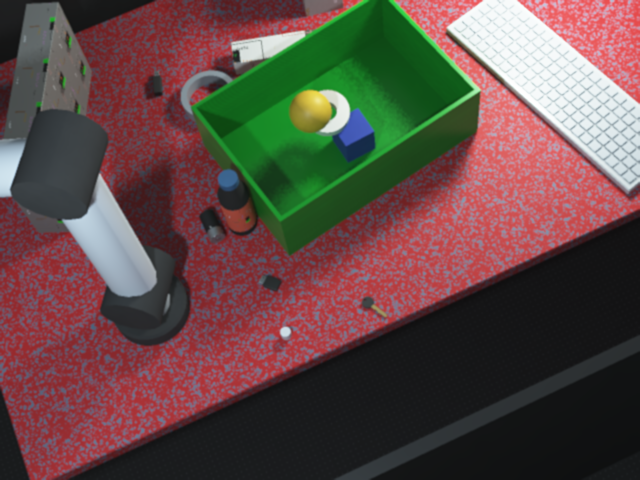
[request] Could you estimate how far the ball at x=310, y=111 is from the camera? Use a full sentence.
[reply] From the viewpoint of this photo, the ball at x=310, y=111 is 1.61 m away.
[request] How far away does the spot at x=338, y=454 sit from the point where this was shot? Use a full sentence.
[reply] The spot at x=338, y=454 has a depth from the camera of 2.19 m.
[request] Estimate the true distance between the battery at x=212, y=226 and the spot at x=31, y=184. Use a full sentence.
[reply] A string stretched from the battery at x=212, y=226 to the spot at x=31, y=184 would measure 0.51 m.
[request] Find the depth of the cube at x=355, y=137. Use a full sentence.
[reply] As far as I can tell, the cube at x=355, y=137 is 1.68 m from the camera.
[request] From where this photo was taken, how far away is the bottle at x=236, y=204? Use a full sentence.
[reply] From the lens, the bottle at x=236, y=204 is about 1.59 m away.
